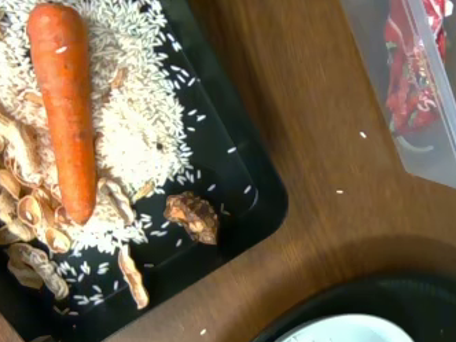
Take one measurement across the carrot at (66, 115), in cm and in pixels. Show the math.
Physical span ≈ 12.9 cm
Edge pixels: (54, 4), (78, 223)
Apparent span = √((78 - 54)² + (223 - 4)²) = 220 px
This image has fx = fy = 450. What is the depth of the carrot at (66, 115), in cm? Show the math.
Distance from the camera = focal length · physical span / apparent span = 450 · 12.9 / 220 = 26.4 cm
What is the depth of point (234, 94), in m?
0.291
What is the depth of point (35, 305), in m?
0.292
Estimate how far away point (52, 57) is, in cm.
25.1
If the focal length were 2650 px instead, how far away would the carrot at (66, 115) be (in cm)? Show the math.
Distance from the camera = focal length · physical span / apparent span = 2650 · 12.9 / 220 = 155.4 cm
